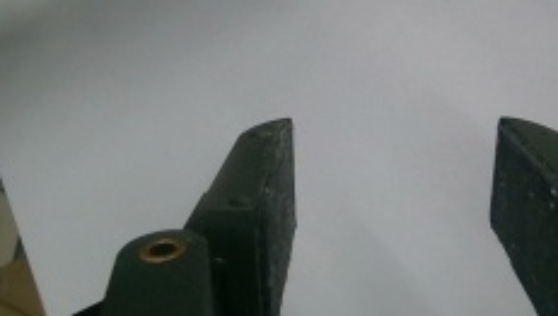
Find the distance between the surface at (90, 88) and the camera.
[a] 0.721 meters
[b] 0.467 meters
[c] 0.196 meters
[d] 0.302 meters
[d]

Please report the distance between the lens and the surface at (368, 78).
[a] 1.767 meters
[b] 0.462 meters
[c] 0.903 meters
[d] 0.236 meters
[d]

What distance separates the surface at (269, 266) from the surface at (368, 78)?
[a] 0.415 meters
[b] 0.267 meters
[c] 0.646 meters
[d] 0.171 meters
[d]

Which sits in front relative to the camera, the surface at (298, 15) or the surface at (35, 66)?
[a] the surface at (35, 66)
[b] the surface at (298, 15)
[b]

